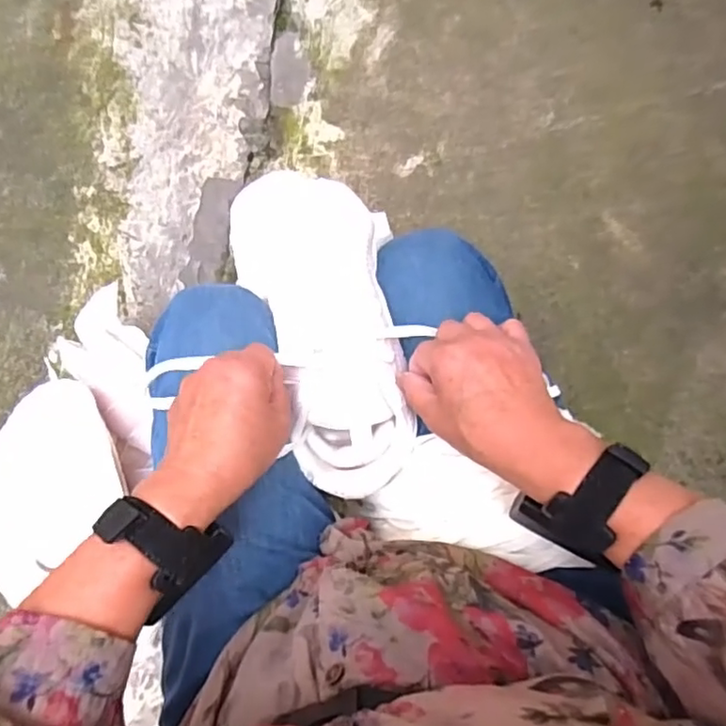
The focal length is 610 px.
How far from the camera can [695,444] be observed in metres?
0.921

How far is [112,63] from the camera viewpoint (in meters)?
0.889

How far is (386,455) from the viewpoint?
47.9cm

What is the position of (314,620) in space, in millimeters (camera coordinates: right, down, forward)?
(-27, 144, 340)

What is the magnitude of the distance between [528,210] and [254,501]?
666mm

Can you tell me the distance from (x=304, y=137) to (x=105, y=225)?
0.318 metres

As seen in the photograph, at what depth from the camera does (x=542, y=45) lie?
0.928 meters

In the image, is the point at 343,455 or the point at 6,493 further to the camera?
the point at 6,493

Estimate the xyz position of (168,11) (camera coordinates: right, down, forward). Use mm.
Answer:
(-290, -524, 895)

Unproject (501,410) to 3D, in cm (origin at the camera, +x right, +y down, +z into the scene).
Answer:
(8.2, 2.8, 36.7)

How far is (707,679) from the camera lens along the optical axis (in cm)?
30.3

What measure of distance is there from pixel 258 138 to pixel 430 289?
54.3 cm

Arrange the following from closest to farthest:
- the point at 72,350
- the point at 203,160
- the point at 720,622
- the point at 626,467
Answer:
the point at 720,622, the point at 626,467, the point at 72,350, the point at 203,160

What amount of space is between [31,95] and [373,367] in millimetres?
779

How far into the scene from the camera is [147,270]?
871 mm

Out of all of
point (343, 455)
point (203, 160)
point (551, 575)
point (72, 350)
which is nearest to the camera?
point (551, 575)

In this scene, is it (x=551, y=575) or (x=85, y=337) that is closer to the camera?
(x=551, y=575)

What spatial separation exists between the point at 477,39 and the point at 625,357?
524mm

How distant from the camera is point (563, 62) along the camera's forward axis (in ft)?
3.054

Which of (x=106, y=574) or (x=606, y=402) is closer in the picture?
(x=106, y=574)

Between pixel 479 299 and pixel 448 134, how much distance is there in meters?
0.517

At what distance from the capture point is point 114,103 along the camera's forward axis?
34.89 inches

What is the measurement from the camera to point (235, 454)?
344mm
